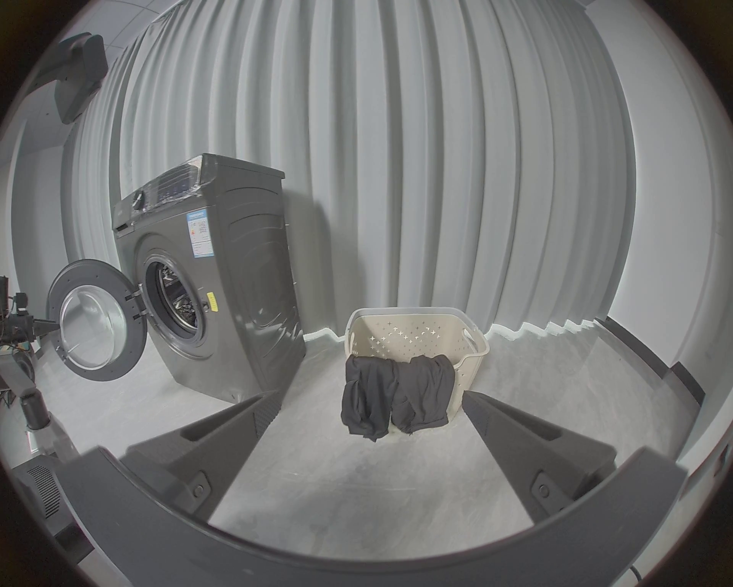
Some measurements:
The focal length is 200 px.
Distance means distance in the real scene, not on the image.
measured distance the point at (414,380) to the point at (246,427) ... 42.2 cm
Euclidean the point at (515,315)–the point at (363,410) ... 108.2 cm
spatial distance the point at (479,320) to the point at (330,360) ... 84.9 cm
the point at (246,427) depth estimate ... 6.6 cm
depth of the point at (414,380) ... 42.9 cm
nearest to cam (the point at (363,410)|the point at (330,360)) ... the point at (363,410)
